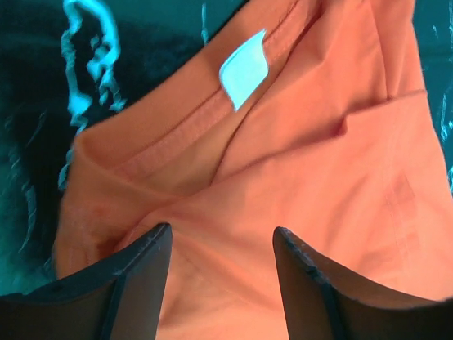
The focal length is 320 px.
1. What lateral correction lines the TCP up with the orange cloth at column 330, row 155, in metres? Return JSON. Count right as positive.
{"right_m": 0.066}
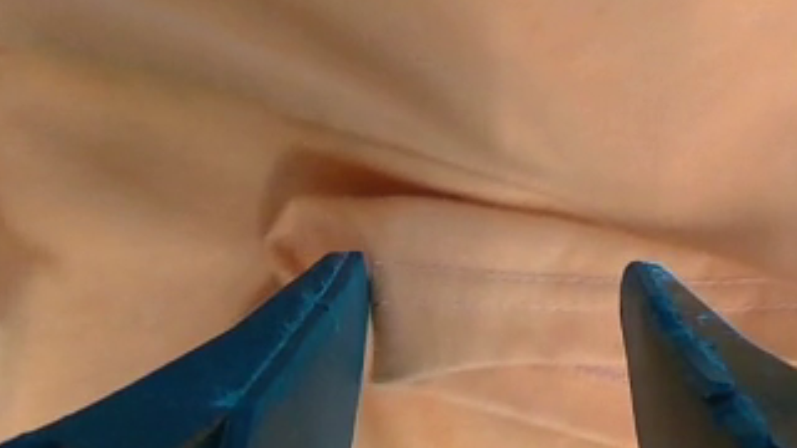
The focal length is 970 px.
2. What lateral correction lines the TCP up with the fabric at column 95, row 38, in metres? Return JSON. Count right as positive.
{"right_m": -0.057}
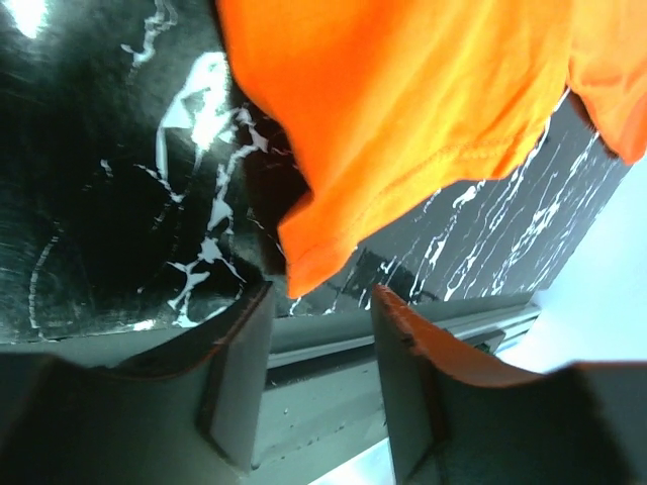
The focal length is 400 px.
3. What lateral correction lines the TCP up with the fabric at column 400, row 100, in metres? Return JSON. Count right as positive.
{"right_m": 0.027}
